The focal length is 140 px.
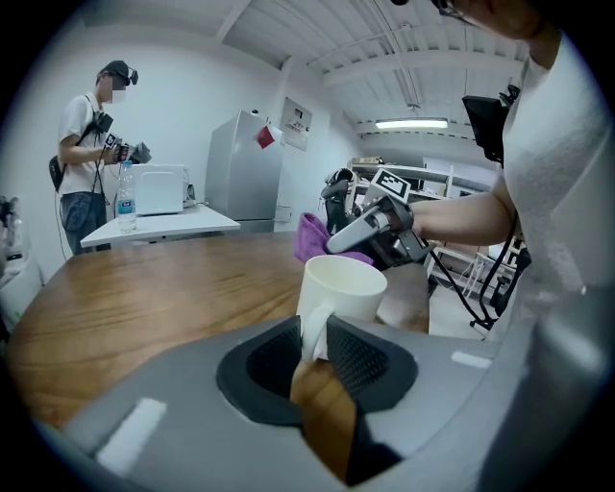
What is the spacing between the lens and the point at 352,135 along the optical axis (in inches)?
113.96

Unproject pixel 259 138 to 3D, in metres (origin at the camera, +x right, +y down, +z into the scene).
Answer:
(-0.420, -0.904, 1.028)

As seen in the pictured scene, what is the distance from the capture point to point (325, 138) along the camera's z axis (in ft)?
6.960

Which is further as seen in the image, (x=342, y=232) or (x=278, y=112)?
(x=278, y=112)

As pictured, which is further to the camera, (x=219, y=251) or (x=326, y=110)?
(x=326, y=110)

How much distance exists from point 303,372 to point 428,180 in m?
3.654

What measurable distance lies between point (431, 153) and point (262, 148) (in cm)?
378.4

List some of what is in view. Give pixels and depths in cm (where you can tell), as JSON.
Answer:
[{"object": "cup", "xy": [343, 291]}, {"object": "cloth", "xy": [317, 239], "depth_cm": 20.2}]

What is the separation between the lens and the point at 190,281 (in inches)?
8.63

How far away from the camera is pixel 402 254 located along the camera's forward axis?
204 mm

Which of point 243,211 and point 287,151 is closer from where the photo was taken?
point 243,211

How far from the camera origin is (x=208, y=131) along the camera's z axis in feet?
3.624

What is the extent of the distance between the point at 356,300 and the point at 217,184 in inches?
55.46

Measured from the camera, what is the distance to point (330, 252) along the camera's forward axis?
0.643 ft

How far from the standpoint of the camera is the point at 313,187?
2.302m

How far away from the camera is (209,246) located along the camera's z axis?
378mm

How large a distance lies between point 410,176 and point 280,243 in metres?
3.350

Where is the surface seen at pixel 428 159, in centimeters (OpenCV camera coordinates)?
(289.7, -210.5, 266.0)
